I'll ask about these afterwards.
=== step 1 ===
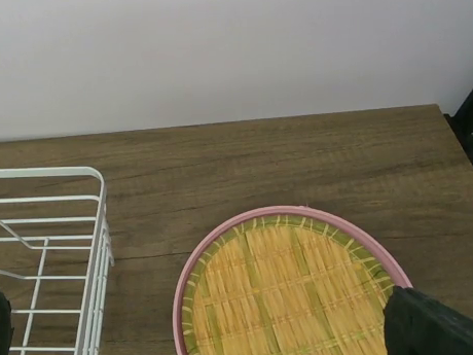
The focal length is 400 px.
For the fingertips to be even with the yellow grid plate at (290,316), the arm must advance 7in.
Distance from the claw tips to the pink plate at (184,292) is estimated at 10in.
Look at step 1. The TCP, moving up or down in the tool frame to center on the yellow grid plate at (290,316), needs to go 7in down.
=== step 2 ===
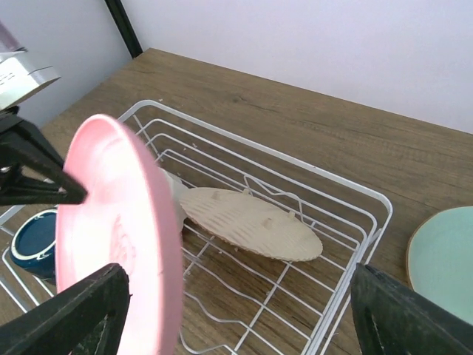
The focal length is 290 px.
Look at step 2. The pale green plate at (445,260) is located 15in from the end effector's fingertips.
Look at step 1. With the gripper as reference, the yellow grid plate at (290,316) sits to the right.
